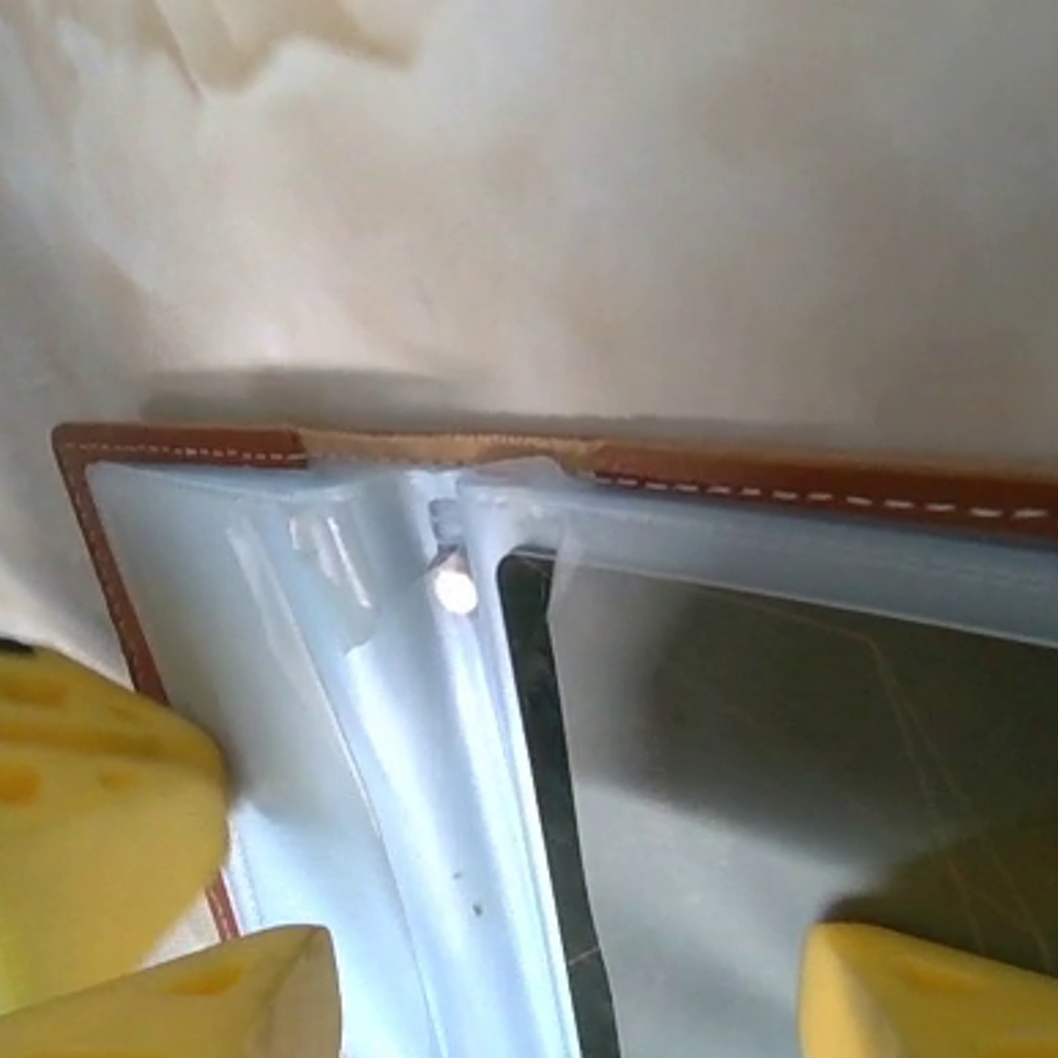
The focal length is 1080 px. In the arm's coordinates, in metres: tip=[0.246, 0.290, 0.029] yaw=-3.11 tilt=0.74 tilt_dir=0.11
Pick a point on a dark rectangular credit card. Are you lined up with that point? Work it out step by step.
Dark rectangular credit card: at (843, 777)
Going straight down, the gripper lands at: (674, 887)
Offset right in the picture ~ 0.015 m
Offset up in the picture ~ 0.020 m
Picture right, in the arm's axes = (cos(yaw), sin(yaw)) = (cos(-3.11), sin(-3.11)) = (-1.000, -0.032)
Picture up, in the arm's axes = (-sin(yaw), cos(yaw)) = (0.032, -1.000)
Move = offset right * picture right + offset up * picture up = 0.015 * (-1.000, -0.032) + 0.020 * (0.032, -1.000) = (-0.014, -0.020) m
New position = tip + move = (0.246, 0.290) + (-0.014, -0.020) = (0.232, 0.270) m
Length of the move = sqrt((-0.014)**2 + (-0.020)**2) = 0.024 m
Lined up (within 0.02 m)? 0.024 >= 0.02, so no
